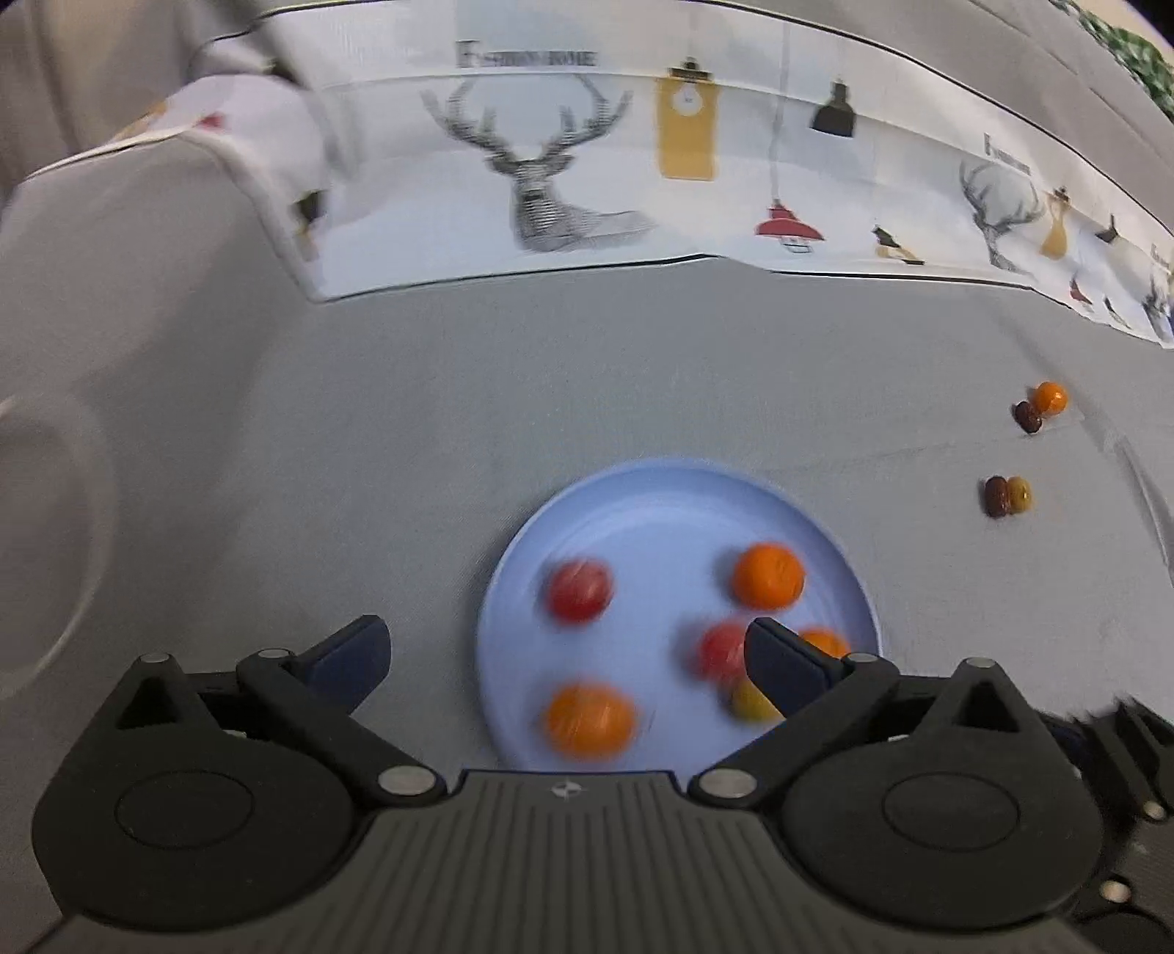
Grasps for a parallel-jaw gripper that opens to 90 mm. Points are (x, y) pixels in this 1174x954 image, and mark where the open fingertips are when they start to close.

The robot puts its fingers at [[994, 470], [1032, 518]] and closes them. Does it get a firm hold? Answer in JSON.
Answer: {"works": true}

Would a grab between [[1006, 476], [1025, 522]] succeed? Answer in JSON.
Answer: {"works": true}

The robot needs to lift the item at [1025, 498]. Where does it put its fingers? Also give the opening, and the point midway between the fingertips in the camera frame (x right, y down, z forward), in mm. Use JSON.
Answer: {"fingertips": [[988, 458], [1024, 537]], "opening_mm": 71, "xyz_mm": [334, 6, 321]}

